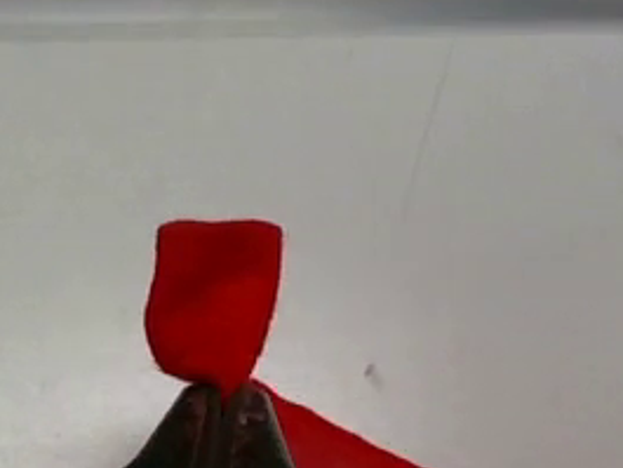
What is the distance between pixel (139, 436) and pixel (64, 5), measured point to point?
A. 47.9 centimeters
B. 31.9 centimeters
C. 71.9 centimeters
D. 21.2 centimeters
D
distance pixel (240, 123) and pixel (344, 217)
A. 13.9 centimeters
B. 6.7 centimeters
B
Straight-line distance, pixel (27, 196) to pixel (8, 309)?
A. 5.3 centimeters
B. 13.8 centimeters
C. 8.6 centimeters
D. 3.3 centimeters
A
